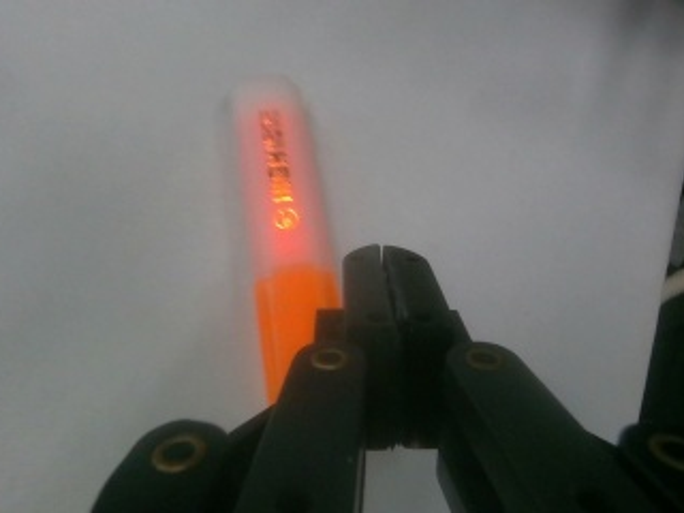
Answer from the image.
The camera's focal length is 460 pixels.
Operator: From the camera, how far is the highlighter at pixel (283, 214)?
Robot: 13.2 cm
Operator: From the camera, how far is point (554, 118)?
Robot: 18.5 cm
Operator: From the camera, how far is point (165, 184)?
Robot: 15.1 cm
Operator: From the camera, how far is point (187, 80)?
Robot: 17.1 cm
Operator: From the camera, how far is point (482, 182)?
Robot: 16.7 cm
Operator: From the camera, how far is point (584, 251)?
Robot: 16.0 cm
Operator: How much further away from here is point (627, 300) than point (231, 343)?
Robot: 2.2 cm
Operator: How far off is the highlighter at pixel (283, 214) from point (584, 251)?
Robot: 10.4 cm
